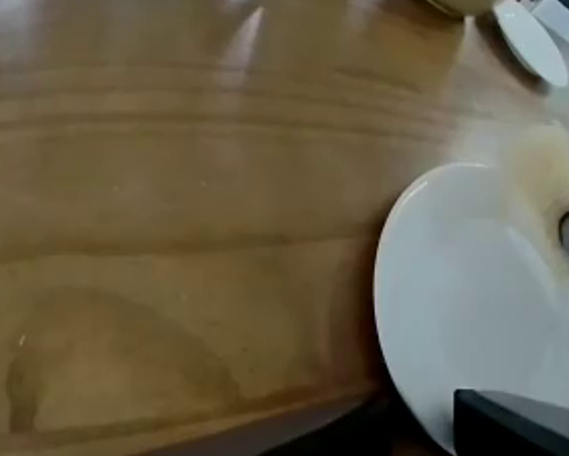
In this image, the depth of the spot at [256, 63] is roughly 14.8 centimetres.
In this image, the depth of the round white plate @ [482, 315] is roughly 11.5 centimetres.
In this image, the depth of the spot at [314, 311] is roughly 10.8 centimetres.
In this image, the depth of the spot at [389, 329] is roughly 9.9 centimetres.
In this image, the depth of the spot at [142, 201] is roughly 11.4 centimetres.
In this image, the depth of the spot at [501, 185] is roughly 13.7 centimetres.
